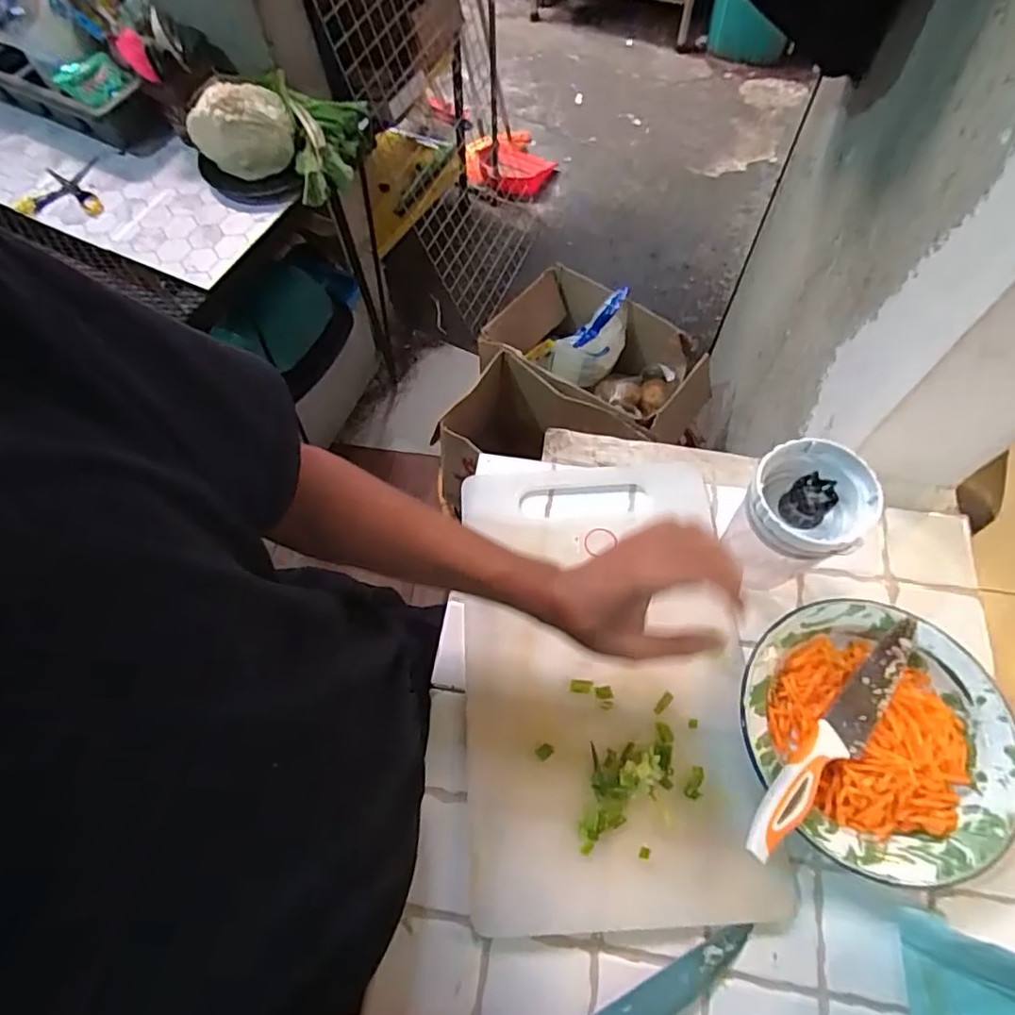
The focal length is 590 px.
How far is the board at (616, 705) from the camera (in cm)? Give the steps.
Edges: (628, 467), (628, 932)
Physical size ≈ 42.0 cm
Size in pixels = 932 - 467 = 465 px
Distance from the camera = focal length × physical size / size in pixels = 590 × 42.0 / 465 = 53.3 cm
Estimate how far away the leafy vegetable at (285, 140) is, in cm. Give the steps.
Edges: (195, 96), (363, 156)
Physical size ≈ 31.7 cm
Size in pixels = √((363 - 195)² + (156 - 96)²) = 178 px
Distance from the camera = focal length × physical size / size in pixels = 590 × 31.7 / 178 = 105.1 cm
